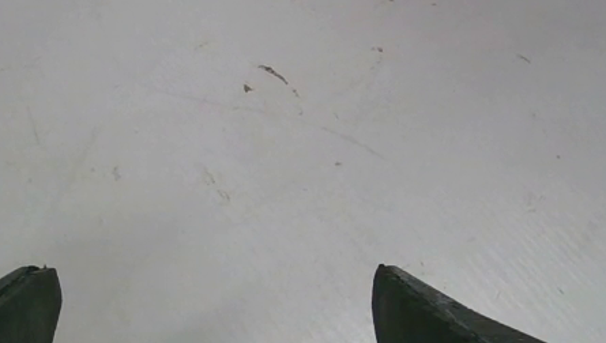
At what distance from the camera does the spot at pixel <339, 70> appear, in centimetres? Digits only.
30.9
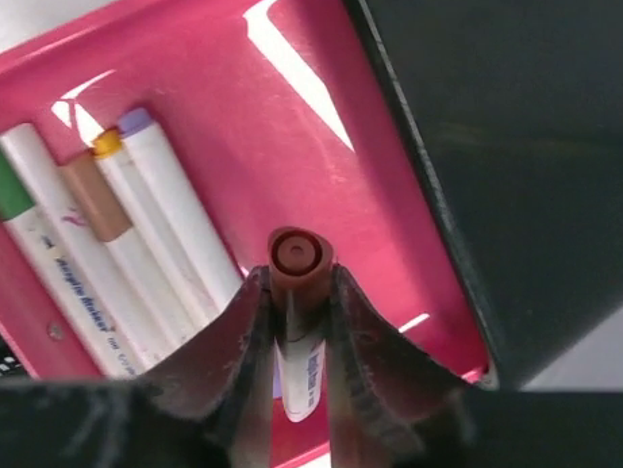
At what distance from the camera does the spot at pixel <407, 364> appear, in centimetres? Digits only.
8.4
